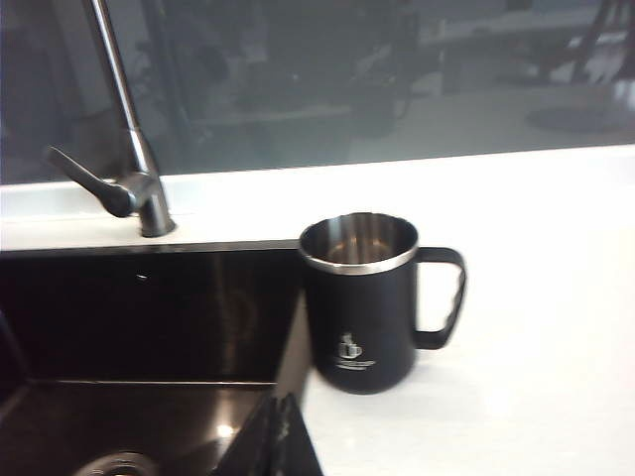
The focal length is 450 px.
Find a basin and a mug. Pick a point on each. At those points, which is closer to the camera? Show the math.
Basin: pixel (140, 317), depth ≈ 58.1 cm
Mug: pixel (363, 303), depth ≈ 28.2 cm
Comparison: 28.2 < 58.1
Answer: mug
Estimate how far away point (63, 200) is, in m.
0.68
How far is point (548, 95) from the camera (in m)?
0.56
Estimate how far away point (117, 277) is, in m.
0.56
